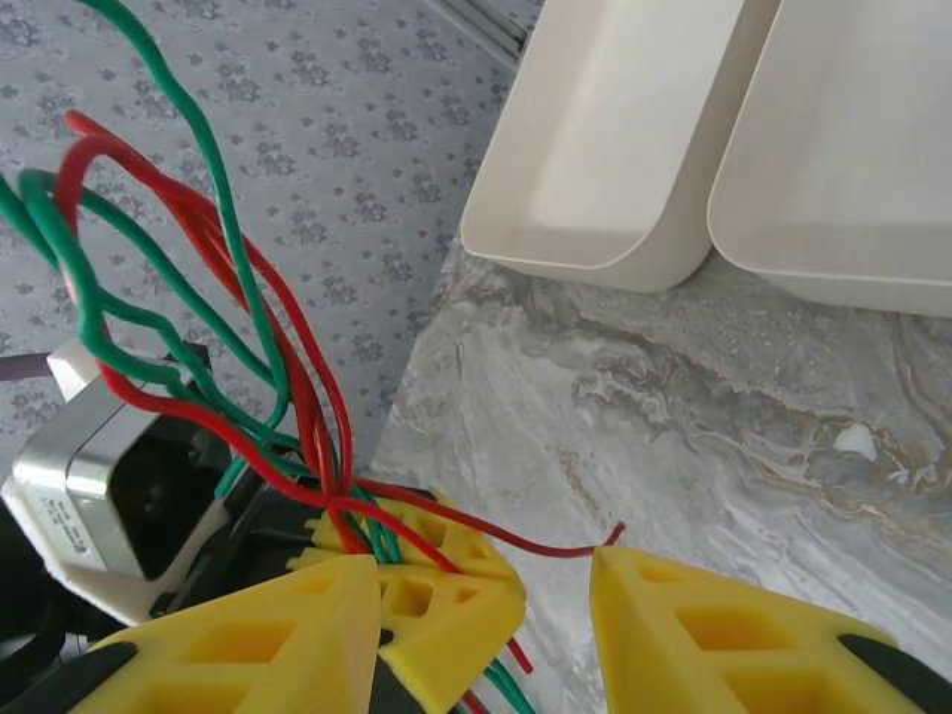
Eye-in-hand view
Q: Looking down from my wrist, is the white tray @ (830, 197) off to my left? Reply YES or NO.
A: NO
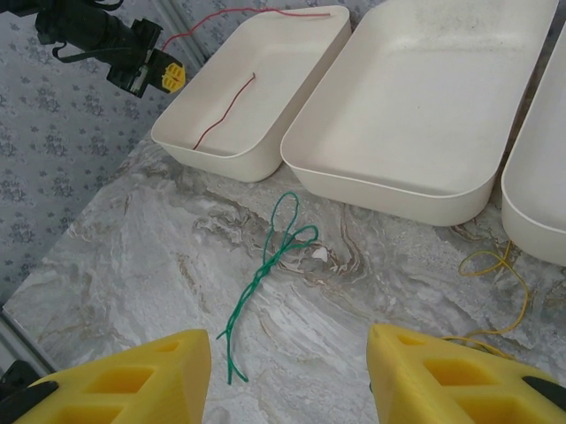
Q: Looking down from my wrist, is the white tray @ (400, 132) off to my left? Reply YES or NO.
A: NO
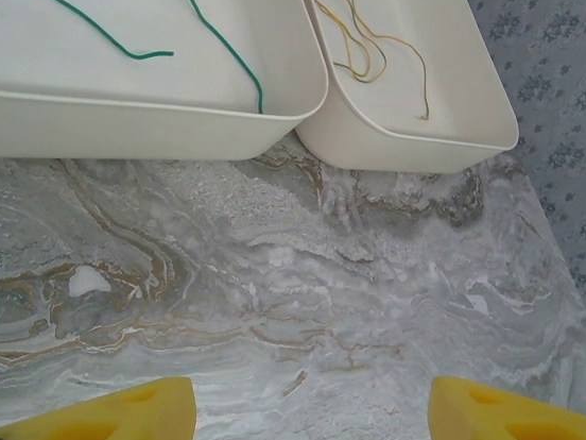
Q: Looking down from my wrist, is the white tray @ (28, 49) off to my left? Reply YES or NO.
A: YES
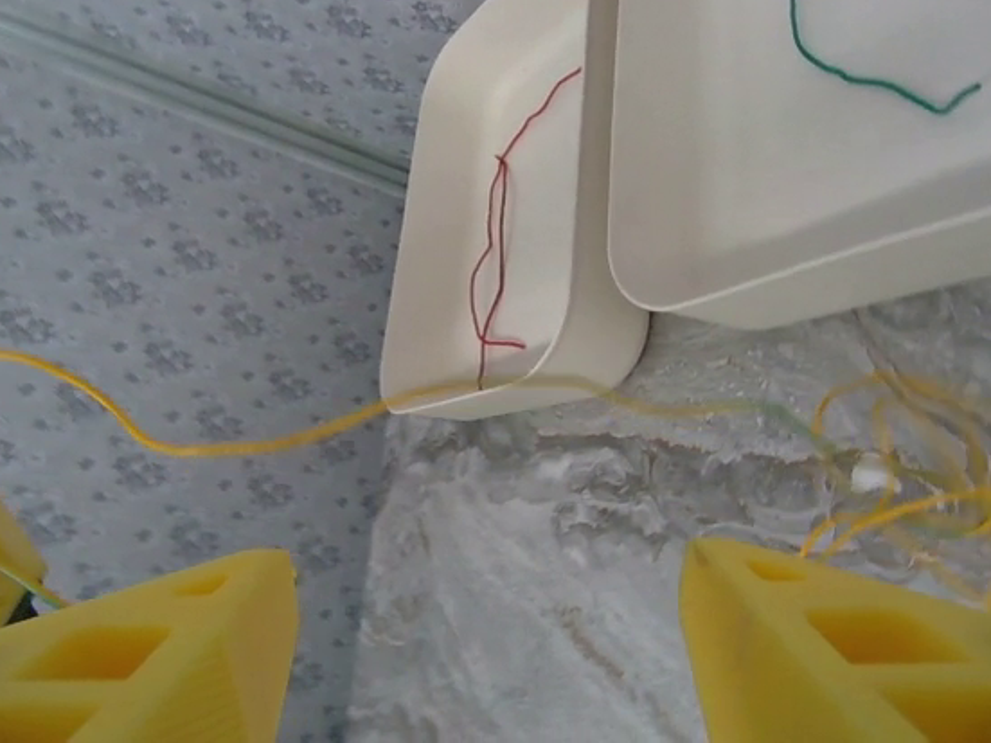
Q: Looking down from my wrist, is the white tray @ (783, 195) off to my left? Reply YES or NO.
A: NO
